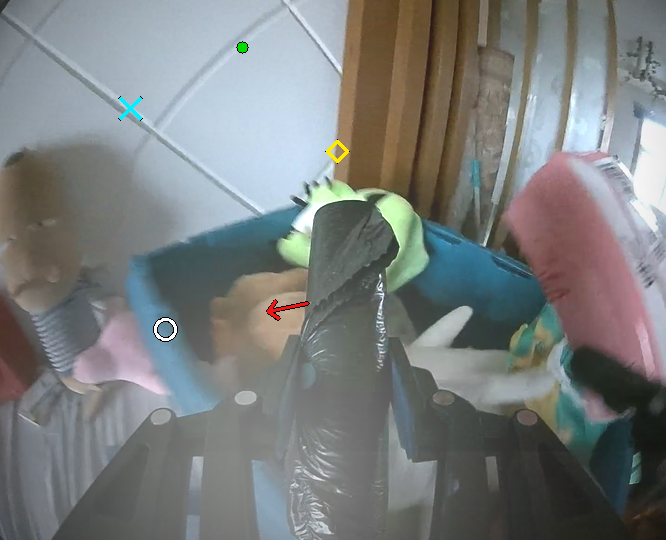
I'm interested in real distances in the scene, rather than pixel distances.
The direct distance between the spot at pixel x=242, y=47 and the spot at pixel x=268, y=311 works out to 57.6 cm.
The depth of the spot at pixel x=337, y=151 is 67.9 cm.
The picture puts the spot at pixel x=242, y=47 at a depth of 45.6 cm.
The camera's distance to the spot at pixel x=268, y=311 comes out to 25.1 cm.
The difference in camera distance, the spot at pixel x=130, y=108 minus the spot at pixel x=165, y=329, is 18.3 cm.
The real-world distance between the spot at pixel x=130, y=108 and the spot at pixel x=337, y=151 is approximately 50.3 cm.
